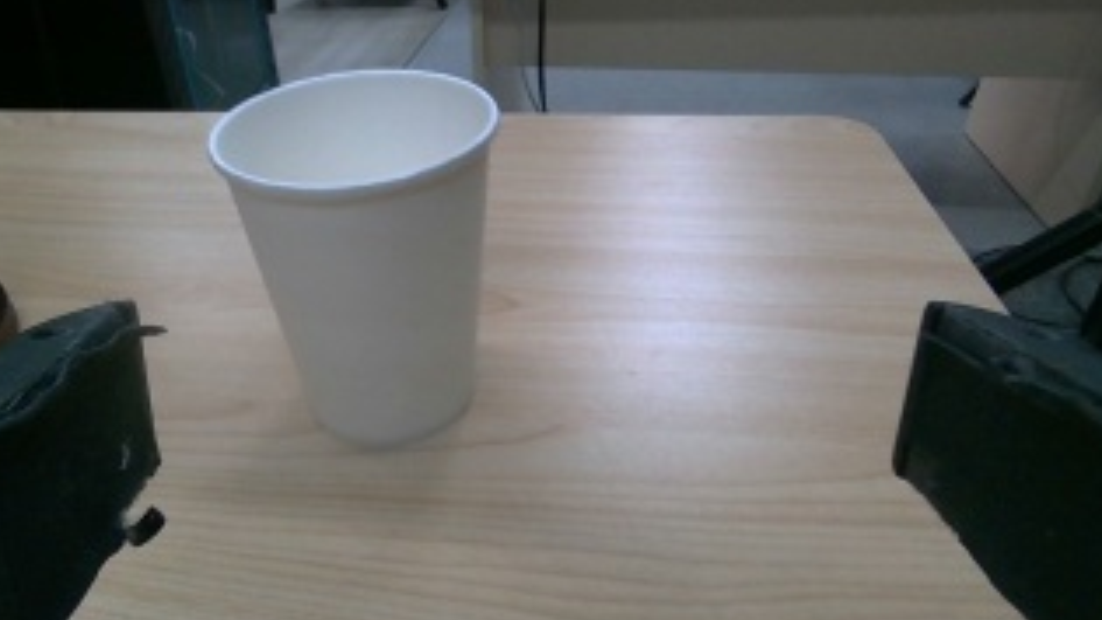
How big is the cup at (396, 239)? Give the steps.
True span ≈ 10.8 cm
Opposite edges: (331, 73), (464, 412)
Apparent span = √((464 - 331)² + (412 - 73)²) = 364 px
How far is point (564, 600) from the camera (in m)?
0.18
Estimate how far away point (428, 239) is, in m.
0.18
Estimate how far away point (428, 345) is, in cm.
20.5
